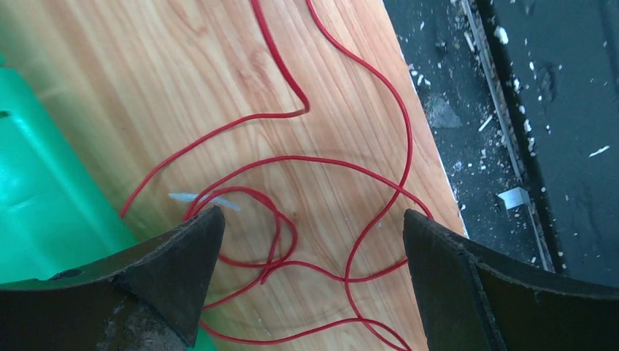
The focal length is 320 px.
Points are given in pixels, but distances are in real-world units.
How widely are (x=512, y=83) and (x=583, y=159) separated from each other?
0.051 meters

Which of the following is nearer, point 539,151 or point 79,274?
point 79,274

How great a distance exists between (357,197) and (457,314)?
7.1cm

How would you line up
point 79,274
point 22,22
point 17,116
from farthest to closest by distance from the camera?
1. point 22,22
2. point 17,116
3. point 79,274

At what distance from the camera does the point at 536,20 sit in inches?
5.09

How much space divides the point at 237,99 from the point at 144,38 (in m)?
0.046

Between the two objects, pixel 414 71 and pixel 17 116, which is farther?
pixel 414 71

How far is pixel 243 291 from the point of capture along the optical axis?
0.532ft

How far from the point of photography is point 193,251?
0.111 m

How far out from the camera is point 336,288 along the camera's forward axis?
166 millimetres

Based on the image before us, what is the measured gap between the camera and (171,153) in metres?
0.147

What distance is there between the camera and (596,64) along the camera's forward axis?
0.133m

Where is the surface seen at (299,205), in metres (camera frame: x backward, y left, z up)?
(-0.153, 0.008, -0.013)

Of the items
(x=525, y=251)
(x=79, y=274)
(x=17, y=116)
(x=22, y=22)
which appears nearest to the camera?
(x=79, y=274)

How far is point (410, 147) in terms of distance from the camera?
0.474 ft

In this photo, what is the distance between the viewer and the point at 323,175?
14.9 cm

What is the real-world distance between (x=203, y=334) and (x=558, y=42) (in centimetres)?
20.6

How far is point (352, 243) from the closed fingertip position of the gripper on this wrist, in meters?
0.027

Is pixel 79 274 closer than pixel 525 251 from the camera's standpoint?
Yes

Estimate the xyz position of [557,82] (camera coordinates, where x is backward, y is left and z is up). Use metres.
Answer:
(-0.136, -0.106, 0.042)

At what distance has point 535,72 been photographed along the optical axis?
0.135 m

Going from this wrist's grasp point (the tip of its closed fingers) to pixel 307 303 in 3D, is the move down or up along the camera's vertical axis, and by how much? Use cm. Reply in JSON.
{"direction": "down", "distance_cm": 4.9}

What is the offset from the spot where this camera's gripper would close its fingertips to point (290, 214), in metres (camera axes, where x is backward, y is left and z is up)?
(-0.005, 0.010, 0.000)

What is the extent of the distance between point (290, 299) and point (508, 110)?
143 mm

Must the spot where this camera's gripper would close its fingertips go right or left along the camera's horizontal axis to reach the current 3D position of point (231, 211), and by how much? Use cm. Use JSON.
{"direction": "left", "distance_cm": 4.0}

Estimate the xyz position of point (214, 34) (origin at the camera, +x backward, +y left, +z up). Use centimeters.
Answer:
(-13.3, 4.3, 6.1)

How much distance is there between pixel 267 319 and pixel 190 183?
3.29 inches
